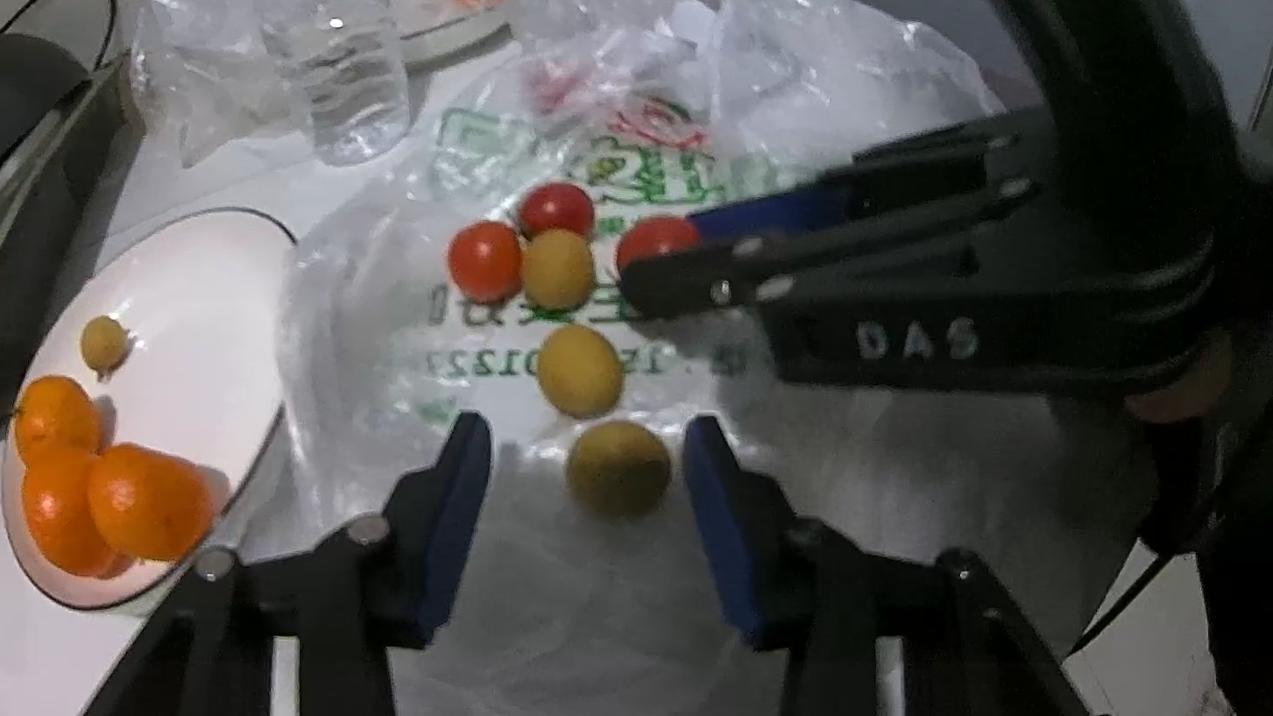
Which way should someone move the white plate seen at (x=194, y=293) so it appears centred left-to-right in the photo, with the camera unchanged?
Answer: Right.
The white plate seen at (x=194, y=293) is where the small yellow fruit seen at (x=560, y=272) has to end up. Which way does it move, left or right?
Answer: Left.
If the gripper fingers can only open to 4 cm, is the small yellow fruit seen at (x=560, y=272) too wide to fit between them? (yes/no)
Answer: No.
